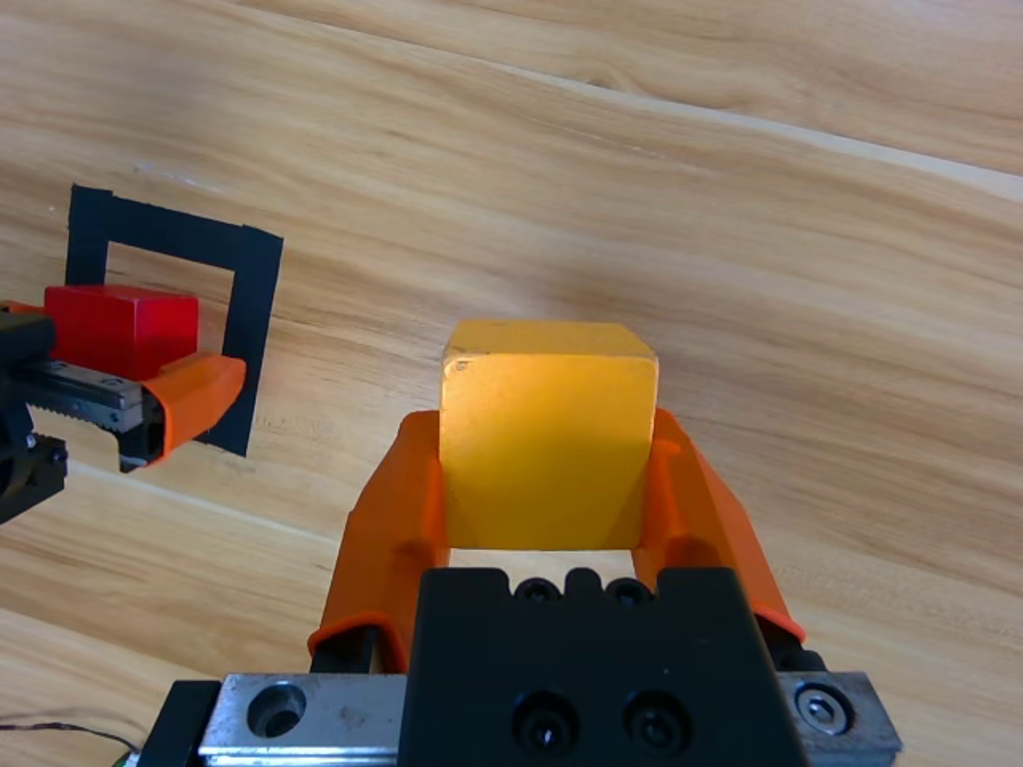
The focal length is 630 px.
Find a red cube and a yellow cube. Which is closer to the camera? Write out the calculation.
Red cube: at (122, 331), depth ~ 24.2 cm
Yellow cube: at (549, 403), depth ~ 12.0 cm
Depths: 12.0 < 24.2
Answer: yellow cube
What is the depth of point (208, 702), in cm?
7.7
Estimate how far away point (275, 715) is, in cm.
7.8
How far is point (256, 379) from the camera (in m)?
0.283
